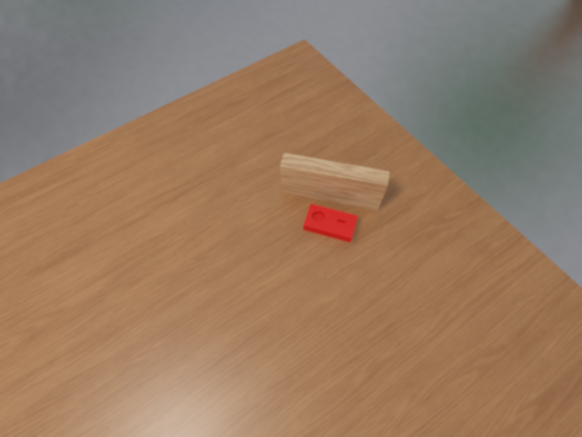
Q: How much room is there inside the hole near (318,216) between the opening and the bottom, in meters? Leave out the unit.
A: 0.007
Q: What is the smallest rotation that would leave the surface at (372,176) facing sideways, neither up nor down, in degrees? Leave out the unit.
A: 90
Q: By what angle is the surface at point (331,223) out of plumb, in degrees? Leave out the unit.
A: 90
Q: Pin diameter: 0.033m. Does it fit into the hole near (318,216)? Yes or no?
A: No.
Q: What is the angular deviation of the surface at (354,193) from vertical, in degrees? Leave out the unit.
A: 0
